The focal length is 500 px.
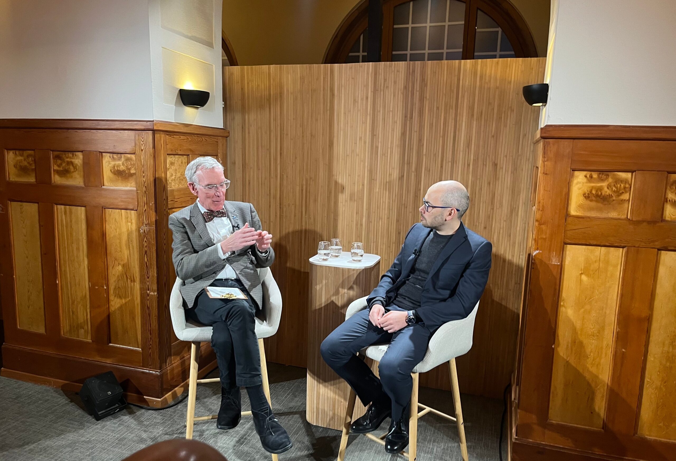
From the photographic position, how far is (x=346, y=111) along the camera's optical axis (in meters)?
3.29

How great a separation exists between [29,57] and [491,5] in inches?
148

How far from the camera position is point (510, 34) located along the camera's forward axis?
179 inches

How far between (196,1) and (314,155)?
123 centimetres

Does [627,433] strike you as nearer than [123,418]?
Yes

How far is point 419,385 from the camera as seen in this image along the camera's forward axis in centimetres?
343

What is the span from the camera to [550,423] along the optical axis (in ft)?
8.28

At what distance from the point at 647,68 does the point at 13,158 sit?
3.64m

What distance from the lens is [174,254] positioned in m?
2.61

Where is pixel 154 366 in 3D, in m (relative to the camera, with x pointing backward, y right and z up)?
(-3.11, -1.15, -0.85)

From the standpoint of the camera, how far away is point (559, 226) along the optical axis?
237cm

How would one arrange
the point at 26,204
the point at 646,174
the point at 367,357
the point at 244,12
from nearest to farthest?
the point at 646,174 → the point at 367,357 → the point at 26,204 → the point at 244,12

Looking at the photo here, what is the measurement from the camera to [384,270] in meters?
3.34

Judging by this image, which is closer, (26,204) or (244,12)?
(26,204)

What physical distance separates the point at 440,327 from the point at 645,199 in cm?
110

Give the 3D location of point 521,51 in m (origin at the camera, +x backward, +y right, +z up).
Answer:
(-4.54, 1.68, 1.64)

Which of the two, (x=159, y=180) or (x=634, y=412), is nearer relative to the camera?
(x=634, y=412)

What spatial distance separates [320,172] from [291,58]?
2430mm

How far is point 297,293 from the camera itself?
3578mm

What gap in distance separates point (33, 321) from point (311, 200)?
6.79 ft

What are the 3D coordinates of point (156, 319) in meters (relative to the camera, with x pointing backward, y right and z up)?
(-3.08, -1.13, -0.55)

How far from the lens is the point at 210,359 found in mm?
3607

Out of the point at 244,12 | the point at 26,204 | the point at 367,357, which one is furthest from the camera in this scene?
the point at 244,12
